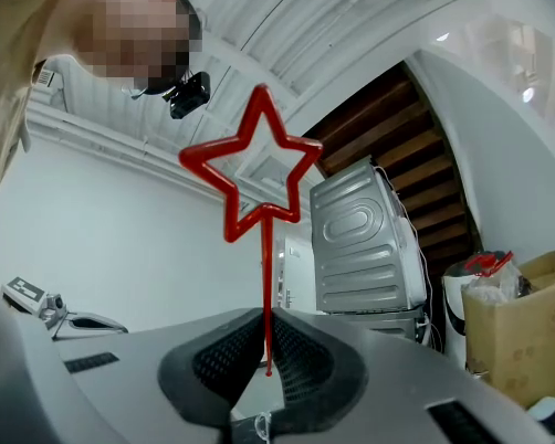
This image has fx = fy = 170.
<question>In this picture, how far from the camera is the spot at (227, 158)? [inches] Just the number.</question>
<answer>80</answer>
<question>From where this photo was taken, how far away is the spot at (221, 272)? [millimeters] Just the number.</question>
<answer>2049</answer>
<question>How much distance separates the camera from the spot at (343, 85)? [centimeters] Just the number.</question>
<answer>106</answer>
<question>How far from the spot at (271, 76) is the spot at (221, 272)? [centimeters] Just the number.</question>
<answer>218</answer>
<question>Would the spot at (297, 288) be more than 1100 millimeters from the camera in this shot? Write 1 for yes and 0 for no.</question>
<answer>1</answer>
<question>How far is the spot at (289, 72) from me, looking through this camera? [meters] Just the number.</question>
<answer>1.19</answer>
